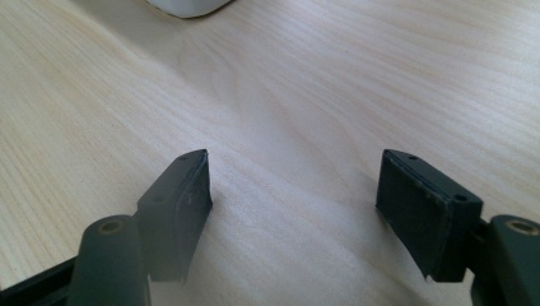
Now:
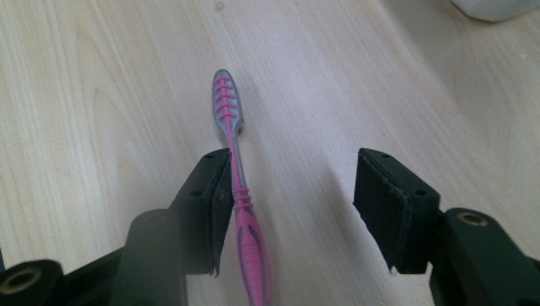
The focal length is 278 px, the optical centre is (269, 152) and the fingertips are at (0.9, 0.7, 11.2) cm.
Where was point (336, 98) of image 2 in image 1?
[60, 109]
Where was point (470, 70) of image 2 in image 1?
[193, 52]
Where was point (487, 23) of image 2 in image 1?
[199, 19]
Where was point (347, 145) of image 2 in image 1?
[71, 147]
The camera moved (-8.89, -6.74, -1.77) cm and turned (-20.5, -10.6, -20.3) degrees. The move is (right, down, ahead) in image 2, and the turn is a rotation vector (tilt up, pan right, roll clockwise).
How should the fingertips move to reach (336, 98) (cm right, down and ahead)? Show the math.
Match in image 1: (60, 109)
Lens distortion: small
Corrected for the turn = (60, 109) rotated by (20.5, 10.6, 20.3) degrees = (150, -60)
Shift in x = 150 − 336 = -186 px
Pixels from centre = 150 − 269 = -119 px
Depth = (focal length × move right − pixels from centre × move ahead) / shift = (278 × (-8.89) − (-119) × (-1.77)) / (-186) = (-2471.42 − 210.63) / (-186) = -2682.05 / (-186) = 14.4 cm
Right of the camera = (x − centre x) × depth / focal length = (336 − 269) × 14.4 / 278 = 3.5 cm
Down from the camera = (y − centre y) × depth / focal length = (98 − 152) × 14.4 / 278 = -2.8 cm
From the fingertips = (right, down, depth) − fingertips = (3.5, -2.8, 14.4) − (0.9, 0.7, 11.2) = (2.6, -3.5, 3.2) cm
Between the fingers? no
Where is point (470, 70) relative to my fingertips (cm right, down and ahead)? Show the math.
Match in image 1: (193, 52)
Lens distortion: small
Corrected for the turn = (193, 52) rotated by (20.5, 10.6, 20.3) degrees = (302, -94)
Shift in x = 302 − 470 = -168 px
Pixels from centre = 302 − 269 = 33 px
Depth = (focal length × move right − pixels from centre × move ahead) / shift = (278 × (-8.89) − 33 × (-1.77)) / (-168) = (-2471.42 − (-58.41)) / (-168) = -2413.01 / (-168) = 14.4 cm
Right of the camera ≈ 10.6 cm
Down from the camera ≈ -4.3 cm
From the fingertips = (right, down, depth) − fingertips = (10.6, -4.3, 14.4) − (0.9, 0.7, 11.2) = (9.7, -5.0, 3.2) cm
Between the fingers? no
